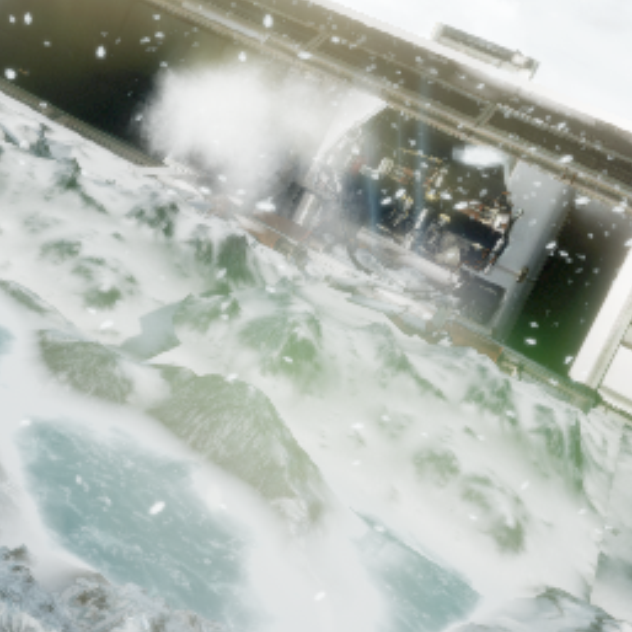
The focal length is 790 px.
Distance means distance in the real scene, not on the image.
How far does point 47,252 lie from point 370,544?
193 inches

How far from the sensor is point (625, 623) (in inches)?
287

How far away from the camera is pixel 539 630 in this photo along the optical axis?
22.7ft

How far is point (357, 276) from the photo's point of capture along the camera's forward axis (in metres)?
12.9

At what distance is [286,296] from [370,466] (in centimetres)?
260

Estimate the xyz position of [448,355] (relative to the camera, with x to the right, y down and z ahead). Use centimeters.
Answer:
(170, 42, 1027)

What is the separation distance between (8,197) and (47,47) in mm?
7208

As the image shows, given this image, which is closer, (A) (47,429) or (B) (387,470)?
(A) (47,429)

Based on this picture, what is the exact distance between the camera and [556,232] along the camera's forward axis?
12.4m

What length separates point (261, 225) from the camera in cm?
1344

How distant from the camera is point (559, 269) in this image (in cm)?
1259

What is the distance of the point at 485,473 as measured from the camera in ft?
28.0

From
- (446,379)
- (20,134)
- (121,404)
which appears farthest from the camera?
(20,134)

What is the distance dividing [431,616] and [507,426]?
3.01m

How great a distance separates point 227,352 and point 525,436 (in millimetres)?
3585

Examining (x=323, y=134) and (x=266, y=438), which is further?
(x=323, y=134)

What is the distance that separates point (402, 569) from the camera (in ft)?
24.3

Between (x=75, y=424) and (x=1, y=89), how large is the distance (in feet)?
35.2

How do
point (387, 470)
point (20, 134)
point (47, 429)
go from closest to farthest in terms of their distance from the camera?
point (47, 429)
point (387, 470)
point (20, 134)

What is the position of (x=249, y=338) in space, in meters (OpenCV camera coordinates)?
(-0.75, 0.18, 9.13)

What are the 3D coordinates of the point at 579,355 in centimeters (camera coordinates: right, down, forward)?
(413, 52, 1260)

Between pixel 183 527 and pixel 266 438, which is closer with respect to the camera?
pixel 183 527

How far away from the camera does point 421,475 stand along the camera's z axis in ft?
27.5
